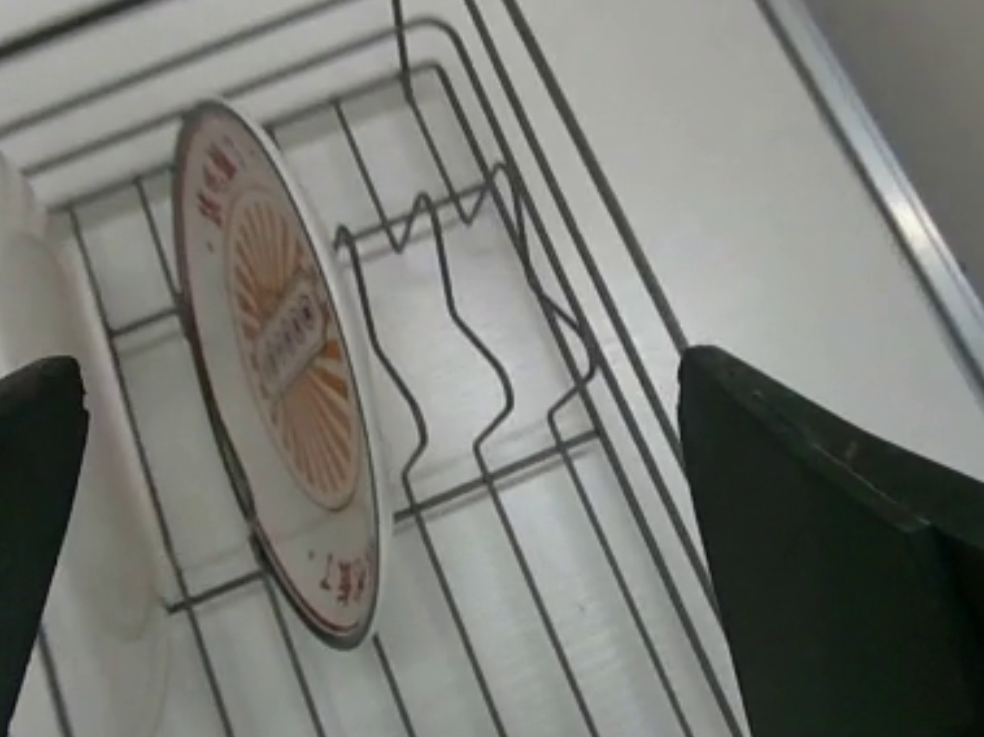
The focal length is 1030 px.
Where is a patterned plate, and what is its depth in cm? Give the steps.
Location: (276, 364)
Endpoints: (194, 111), (369, 635)
Size in pixels = √((369 - 194)² + (635 - 111)²) = 552 px
True size ≈ 17.4 cm
Depth = focal length · true size / size in pixels = 1030 · 17.4 / 552 = 32.5 cm
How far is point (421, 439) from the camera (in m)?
0.408
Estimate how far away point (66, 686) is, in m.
0.394
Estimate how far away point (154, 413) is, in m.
0.422
